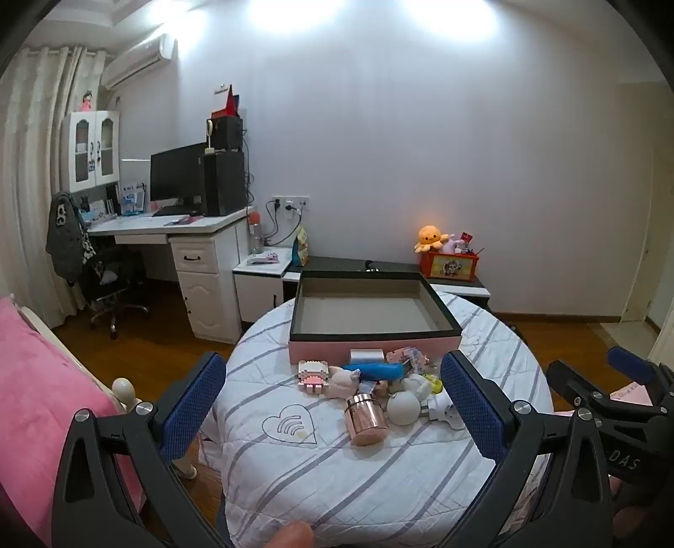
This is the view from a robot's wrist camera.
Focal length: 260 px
**Question:** How far off is the spot at pixel column 348, row 114 from whoever took this picture? Round it.
**Answer:** The camera is 1.3 m from the spot at pixel column 348, row 114.

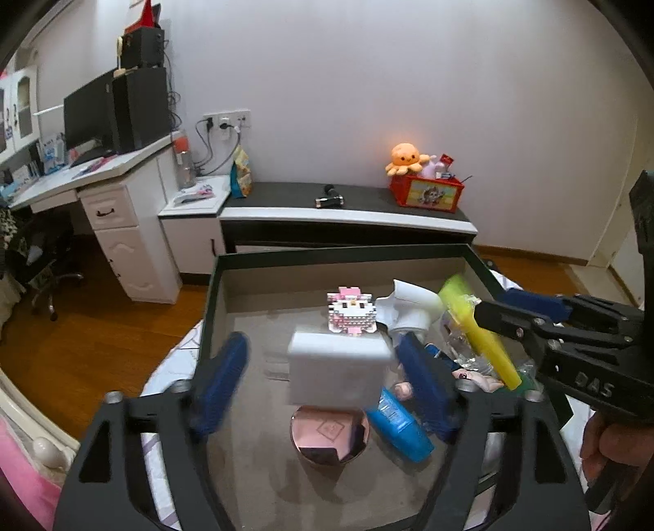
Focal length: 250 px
**Question:** How far off is the spot at pixel column 185, row 240 from whoever took this picture? Round it.
**Answer:** The camera is 1.0 m from the spot at pixel column 185, row 240.

